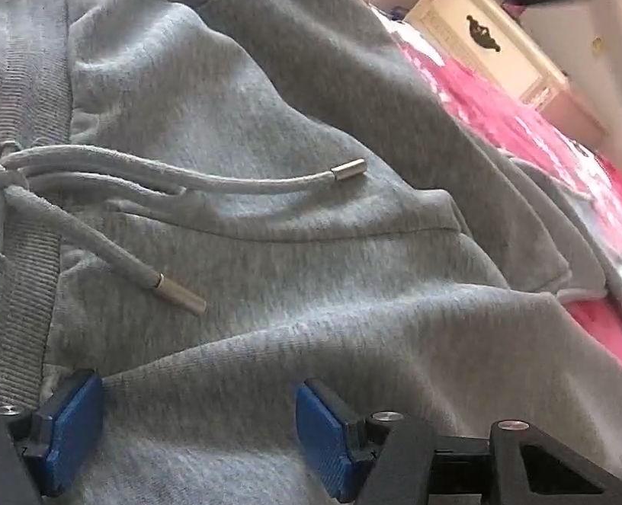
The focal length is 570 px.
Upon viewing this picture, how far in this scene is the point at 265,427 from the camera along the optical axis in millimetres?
145

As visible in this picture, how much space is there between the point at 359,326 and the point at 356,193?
0.062 m

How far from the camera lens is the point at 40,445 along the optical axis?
94 mm

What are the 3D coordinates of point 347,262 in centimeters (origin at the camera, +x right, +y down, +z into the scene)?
(1.2, 0.3, 19.1)

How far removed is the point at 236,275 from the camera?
0.171m

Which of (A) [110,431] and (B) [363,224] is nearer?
(A) [110,431]

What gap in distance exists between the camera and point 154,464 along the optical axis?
0.418 feet

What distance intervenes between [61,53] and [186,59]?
50 mm

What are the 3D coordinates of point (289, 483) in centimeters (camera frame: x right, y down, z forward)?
(-0.4, 5.9, 13.8)

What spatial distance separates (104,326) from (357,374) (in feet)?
0.233

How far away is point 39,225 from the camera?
0.145m

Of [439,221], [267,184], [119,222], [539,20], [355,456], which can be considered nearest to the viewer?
[355,456]

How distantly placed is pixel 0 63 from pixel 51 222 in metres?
0.077

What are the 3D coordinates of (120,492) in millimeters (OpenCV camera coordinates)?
(-42, 56, 119)

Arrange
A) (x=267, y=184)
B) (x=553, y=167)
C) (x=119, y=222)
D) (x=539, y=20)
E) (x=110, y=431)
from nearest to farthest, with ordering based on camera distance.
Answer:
(x=110, y=431) → (x=119, y=222) → (x=267, y=184) → (x=553, y=167) → (x=539, y=20)

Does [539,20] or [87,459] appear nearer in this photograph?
[87,459]

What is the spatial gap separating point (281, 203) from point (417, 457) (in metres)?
0.115

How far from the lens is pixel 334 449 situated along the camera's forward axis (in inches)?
4.47

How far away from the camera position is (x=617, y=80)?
151.0 cm

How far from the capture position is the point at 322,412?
12.6cm

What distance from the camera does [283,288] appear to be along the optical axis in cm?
17.5

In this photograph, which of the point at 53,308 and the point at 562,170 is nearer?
the point at 53,308

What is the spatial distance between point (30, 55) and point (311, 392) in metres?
0.154
